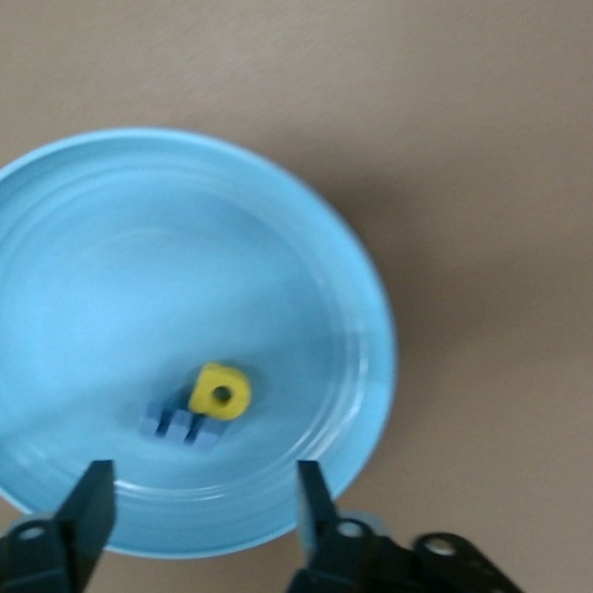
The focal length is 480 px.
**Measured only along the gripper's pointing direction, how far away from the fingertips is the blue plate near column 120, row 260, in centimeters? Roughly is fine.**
4 centimeters.

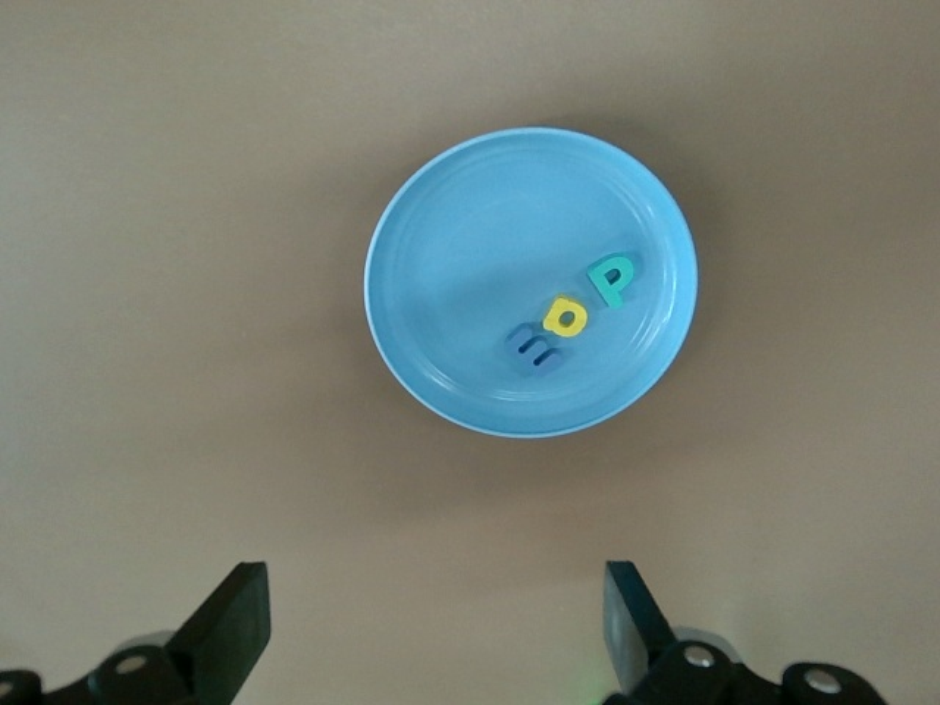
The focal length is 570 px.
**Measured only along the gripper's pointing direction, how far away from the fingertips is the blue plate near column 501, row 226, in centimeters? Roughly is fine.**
19 centimeters.

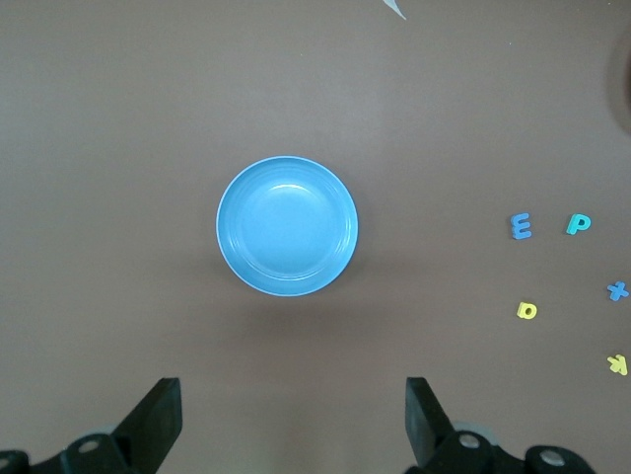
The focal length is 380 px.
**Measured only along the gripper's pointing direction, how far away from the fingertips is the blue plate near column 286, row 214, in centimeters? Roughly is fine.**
39 centimeters.

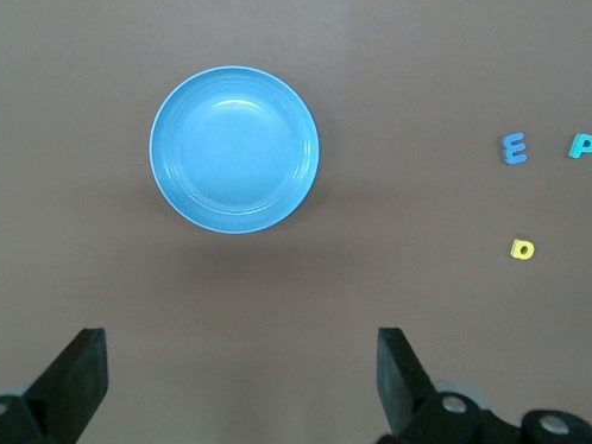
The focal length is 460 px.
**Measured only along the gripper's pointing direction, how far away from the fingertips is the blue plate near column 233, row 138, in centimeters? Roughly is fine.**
40 centimeters.

